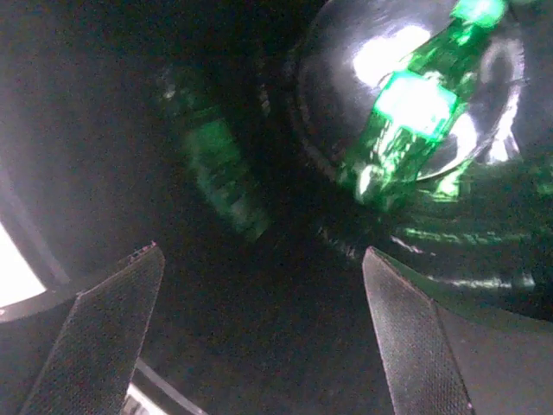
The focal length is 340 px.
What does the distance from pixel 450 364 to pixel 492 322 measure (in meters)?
0.014

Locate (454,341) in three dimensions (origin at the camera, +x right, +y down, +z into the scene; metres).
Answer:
(0.038, 0.027, 0.072)

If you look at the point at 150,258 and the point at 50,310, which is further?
the point at 150,258

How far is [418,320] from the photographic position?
90 mm

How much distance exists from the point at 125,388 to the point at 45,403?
4.1 centimetres

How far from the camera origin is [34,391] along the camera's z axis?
7.3 centimetres

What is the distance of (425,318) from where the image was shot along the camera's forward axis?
8.6cm

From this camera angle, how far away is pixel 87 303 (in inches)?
3.57

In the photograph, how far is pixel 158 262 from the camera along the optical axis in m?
0.145

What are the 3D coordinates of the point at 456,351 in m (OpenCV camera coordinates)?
(0.038, 0.029, 0.071)

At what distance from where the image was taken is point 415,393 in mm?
93

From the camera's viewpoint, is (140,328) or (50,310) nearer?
(50,310)

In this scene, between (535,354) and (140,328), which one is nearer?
(535,354)

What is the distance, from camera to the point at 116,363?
107 millimetres

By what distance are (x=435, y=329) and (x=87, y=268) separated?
133mm

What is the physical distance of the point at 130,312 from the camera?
0.383ft

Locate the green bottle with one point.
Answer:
(415, 104)

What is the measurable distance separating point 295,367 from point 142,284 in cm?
9.5

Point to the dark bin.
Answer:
(259,216)
